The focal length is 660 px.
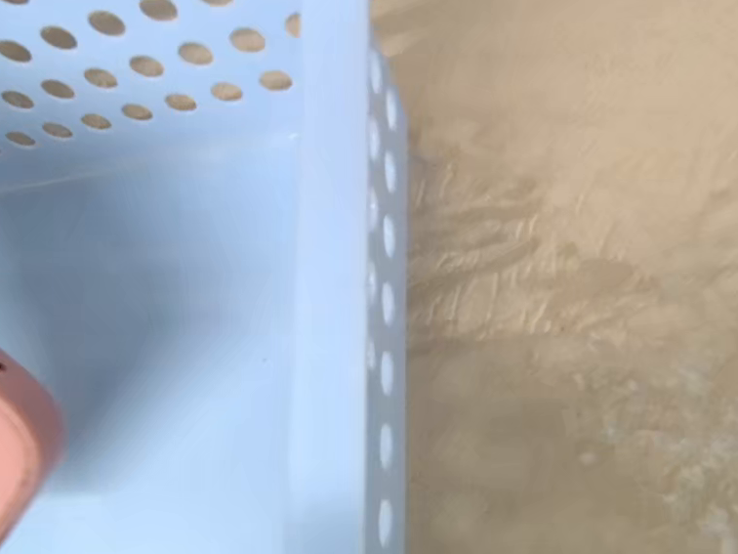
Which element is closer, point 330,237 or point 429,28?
point 330,237

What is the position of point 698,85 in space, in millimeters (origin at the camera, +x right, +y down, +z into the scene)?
(77, -41, 167)

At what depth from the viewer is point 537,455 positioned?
0.503 feet

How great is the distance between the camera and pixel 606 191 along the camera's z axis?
16.6 centimetres

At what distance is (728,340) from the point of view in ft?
0.487

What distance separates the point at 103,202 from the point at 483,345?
12.5cm

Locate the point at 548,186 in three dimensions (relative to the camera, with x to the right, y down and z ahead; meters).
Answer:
(0.044, -0.020, 0.171)

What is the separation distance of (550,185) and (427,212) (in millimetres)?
31

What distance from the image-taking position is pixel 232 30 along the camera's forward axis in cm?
16.7

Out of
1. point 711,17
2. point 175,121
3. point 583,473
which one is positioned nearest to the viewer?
point 583,473

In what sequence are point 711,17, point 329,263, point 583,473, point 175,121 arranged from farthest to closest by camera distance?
point 175,121
point 711,17
point 583,473
point 329,263

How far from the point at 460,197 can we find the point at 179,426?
3.73 inches

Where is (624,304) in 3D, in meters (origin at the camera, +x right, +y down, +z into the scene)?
(0.059, 0.007, 0.157)

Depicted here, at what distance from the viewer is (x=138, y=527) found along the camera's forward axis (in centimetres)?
17.0

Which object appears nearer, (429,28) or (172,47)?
(172,47)

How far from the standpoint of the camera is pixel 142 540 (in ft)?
0.552

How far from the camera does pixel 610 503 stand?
14.6 centimetres

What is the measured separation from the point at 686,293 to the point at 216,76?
0.127 m

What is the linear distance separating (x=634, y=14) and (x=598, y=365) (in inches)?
3.29

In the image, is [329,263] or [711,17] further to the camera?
[711,17]

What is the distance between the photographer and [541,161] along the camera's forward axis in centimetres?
17.4

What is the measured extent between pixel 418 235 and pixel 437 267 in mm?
10

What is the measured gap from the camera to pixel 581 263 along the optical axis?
6.42 inches
